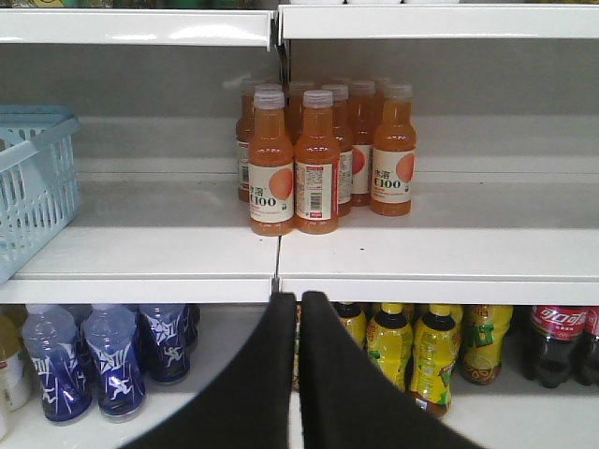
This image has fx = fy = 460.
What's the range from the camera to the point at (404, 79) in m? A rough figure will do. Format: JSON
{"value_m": 0.81}
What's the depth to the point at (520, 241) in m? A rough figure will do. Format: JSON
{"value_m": 0.64}
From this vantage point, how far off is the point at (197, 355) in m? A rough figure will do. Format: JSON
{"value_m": 0.86}
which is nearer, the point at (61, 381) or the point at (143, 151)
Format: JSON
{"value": "point at (61, 381)"}
